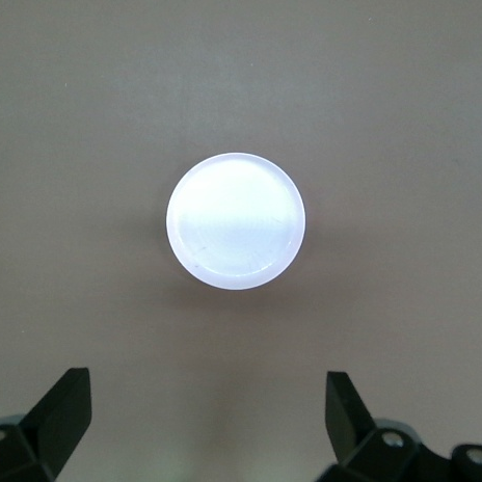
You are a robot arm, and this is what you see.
L/R of the white plate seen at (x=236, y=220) w.r.t. gripper = Right
the white plate forward distance from tips along the gripper's axis = 38.7 cm
